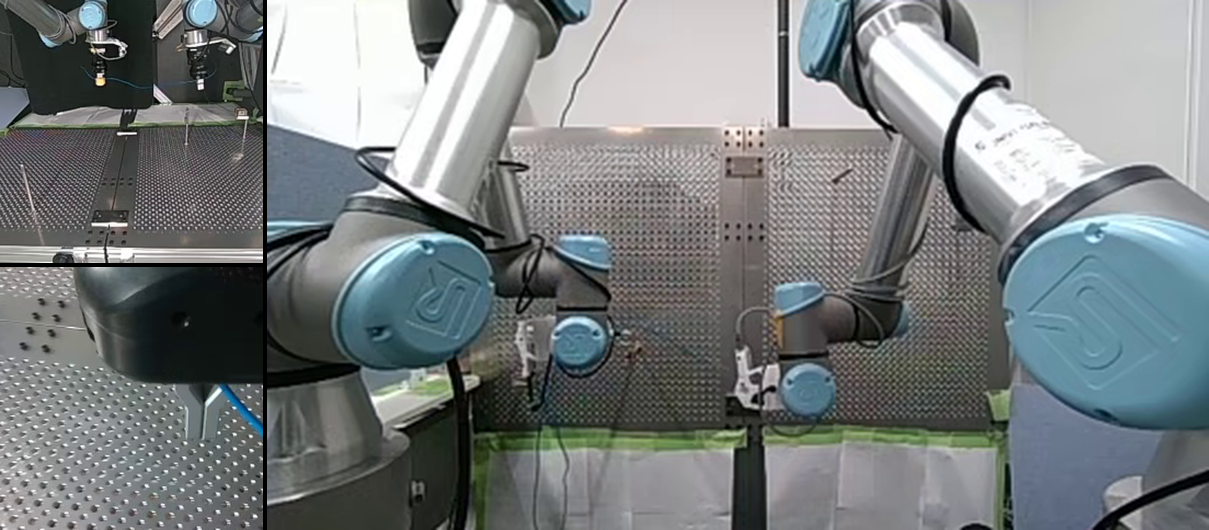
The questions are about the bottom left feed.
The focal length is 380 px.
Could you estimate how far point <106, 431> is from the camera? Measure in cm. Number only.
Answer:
46.3
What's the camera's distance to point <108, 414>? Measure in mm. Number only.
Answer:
476
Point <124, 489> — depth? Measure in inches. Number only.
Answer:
16.5
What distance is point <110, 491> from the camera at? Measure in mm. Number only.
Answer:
417
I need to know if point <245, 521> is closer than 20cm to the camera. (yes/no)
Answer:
no
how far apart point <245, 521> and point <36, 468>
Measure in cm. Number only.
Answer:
23.7
